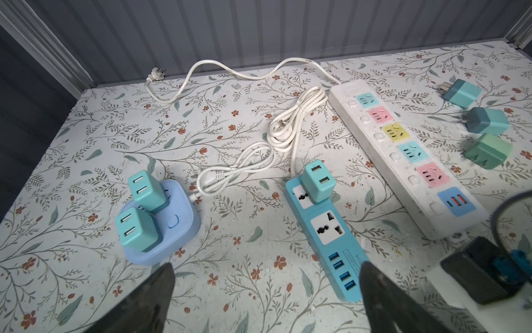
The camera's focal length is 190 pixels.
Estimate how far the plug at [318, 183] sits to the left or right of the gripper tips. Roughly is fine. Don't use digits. right by seven centimetres
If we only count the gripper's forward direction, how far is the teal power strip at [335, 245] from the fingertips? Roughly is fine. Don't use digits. eleven centimetres
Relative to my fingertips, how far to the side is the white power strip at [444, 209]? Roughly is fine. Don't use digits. right by twenty-four centimetres
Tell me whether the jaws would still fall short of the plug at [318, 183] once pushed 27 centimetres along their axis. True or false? false
